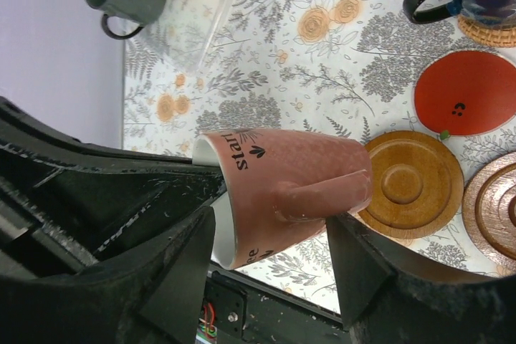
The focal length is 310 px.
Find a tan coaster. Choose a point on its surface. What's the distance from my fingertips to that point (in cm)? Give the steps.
Where the fingertips would meet: pixel (270, 213), depth ≈ 14.9 cm
Tan coaster: pixel (417, 175), depth ≈ 30.5 cm
Ahead = object depth - fingertip depth = 30.5 - 14.9 = 15.6 cm
Right of the fingertips ≈ 14.5 cm
Down from the fingertips ≈ -1.9 cm
Straight-line distance = √(ahead² + right² + down²) = √(15.6² + 14.5² + (-1.9)²) = 21.4 cm
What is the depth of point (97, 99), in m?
0.618
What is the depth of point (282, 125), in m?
0.394
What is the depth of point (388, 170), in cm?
32.0
